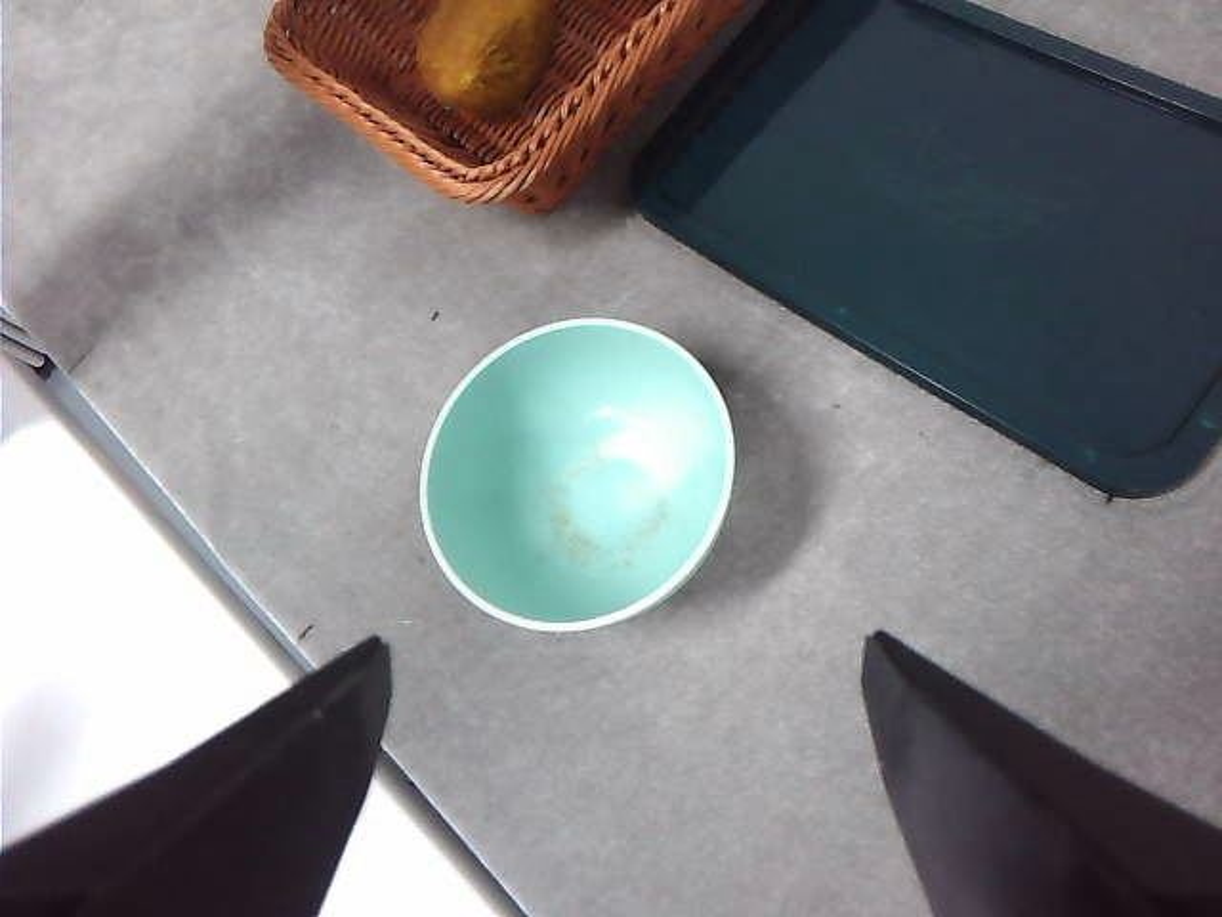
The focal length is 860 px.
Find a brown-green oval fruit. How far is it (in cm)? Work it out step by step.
Position in the image: (485, 50)
Edge pixels: (417, 61), (547, 61)
Span in the image = 547 - 417 = 130 px
Real span ~ 6.4 cm
Distance from the camera = focal length * real span / span in the image = 860 * 6.4 / 130 = 42.3 cm
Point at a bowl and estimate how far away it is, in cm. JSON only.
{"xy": [579, 474], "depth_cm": 37.0}
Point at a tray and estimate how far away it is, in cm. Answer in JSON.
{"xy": [955, 211], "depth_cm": 36.2}
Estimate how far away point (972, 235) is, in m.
0.36
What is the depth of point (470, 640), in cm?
36.1
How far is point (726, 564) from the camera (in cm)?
34.3
